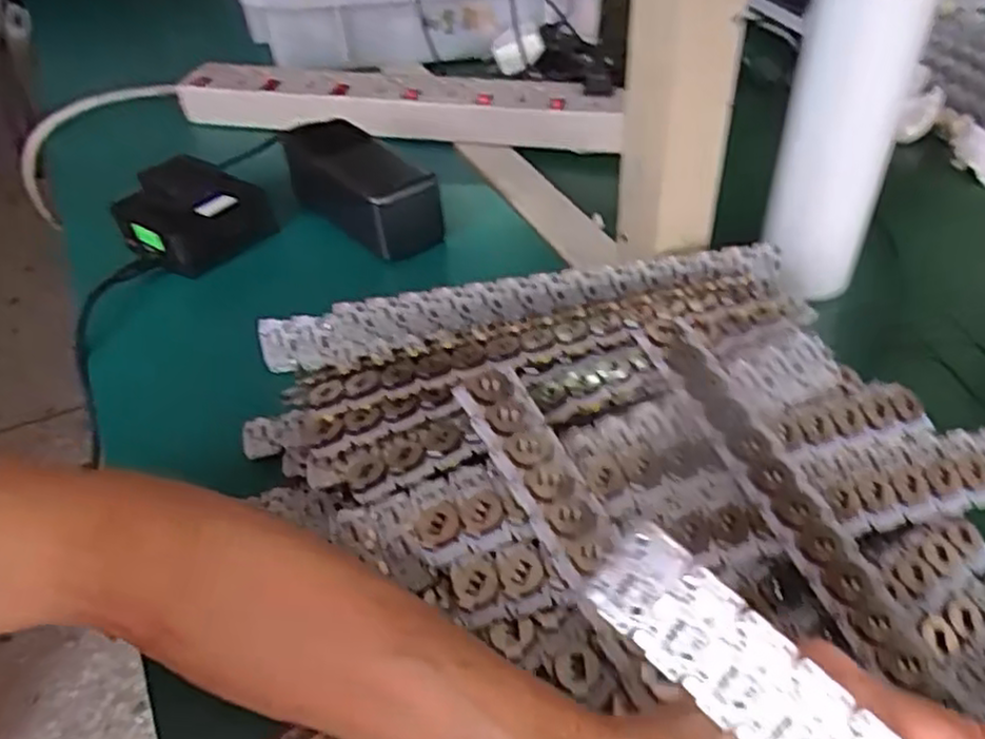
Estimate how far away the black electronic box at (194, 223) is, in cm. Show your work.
Endpoints: (132, 251), (256, 184)
Actual size ≈ 9.6 cm
Apparent size = √((256 − 132)² + (251 − 184)²) = 141 px
Focal length ≈ 740 px
Distance = focal length × actual size ÷ apparent size = 740 × 9.6 ÷ 141 = 50.4 cm
